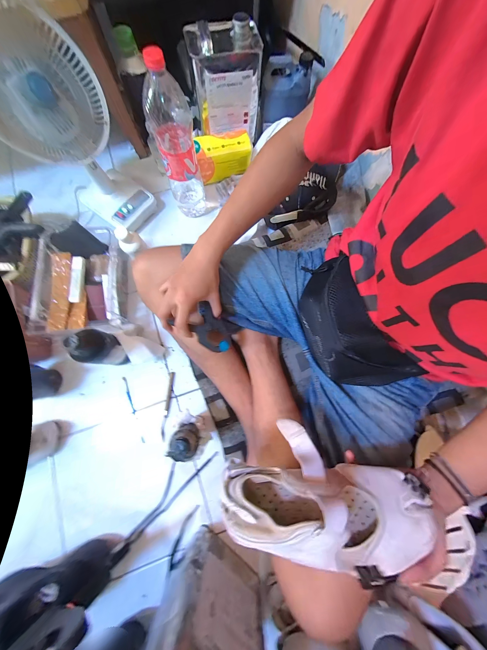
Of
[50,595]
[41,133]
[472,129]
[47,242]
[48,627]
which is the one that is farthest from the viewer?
[47,242]

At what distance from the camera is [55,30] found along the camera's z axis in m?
0.38

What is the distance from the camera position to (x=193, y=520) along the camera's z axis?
0.47 meters

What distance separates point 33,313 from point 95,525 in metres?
0.48

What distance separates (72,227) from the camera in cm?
50.3

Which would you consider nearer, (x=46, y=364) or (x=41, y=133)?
(x=41, y=133)

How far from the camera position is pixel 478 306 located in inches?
6.95

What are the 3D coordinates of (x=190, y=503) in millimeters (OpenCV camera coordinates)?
(-118, 393, 476)

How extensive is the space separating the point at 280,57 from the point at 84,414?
98.9 centimetres

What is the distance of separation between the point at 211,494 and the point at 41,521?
398 mm

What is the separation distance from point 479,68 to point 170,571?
782 mm

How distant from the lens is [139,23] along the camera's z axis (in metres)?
0.56

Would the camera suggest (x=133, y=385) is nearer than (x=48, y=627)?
No

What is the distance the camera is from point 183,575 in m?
0.35

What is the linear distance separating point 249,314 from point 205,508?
43.7cm

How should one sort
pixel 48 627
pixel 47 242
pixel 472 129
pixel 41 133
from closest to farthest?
pixel 472 129 < pixel 48 627 < pixel 41 133 < pixel 47 242

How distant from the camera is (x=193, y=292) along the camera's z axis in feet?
1.16

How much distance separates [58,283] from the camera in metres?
0.50

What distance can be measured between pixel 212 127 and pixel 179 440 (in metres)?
0.76

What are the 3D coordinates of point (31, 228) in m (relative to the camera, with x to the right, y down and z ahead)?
(-0.480, -0.219, 0.488)

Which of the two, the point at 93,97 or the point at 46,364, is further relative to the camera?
the point at 46,364

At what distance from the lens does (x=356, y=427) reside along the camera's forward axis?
36.7 cm

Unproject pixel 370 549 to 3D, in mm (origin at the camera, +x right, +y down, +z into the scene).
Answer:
(143, 253, 244)
